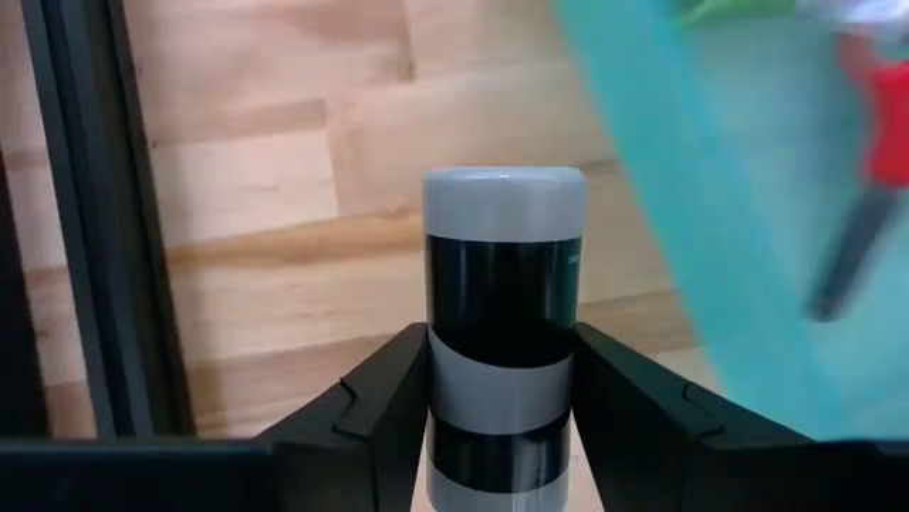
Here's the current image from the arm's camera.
If a cursor moved straight across the picture from right to left, would it pass the black frame rail located at (85,214) before the small black paint bottle located at (506,327)?
no

Turned upside down, would this picture show the black frame rail located at (85,214) on the gripper's right?
yes

Is a small rightward camera yaw a good way to centre the green tray located at (710,214)?
yes

If the screen darkens row by row starting at the bottom, which of the small black paint bottle located at (506,327) or the black frame rail located at (85,214) goes dark first?
the small black paint bottle

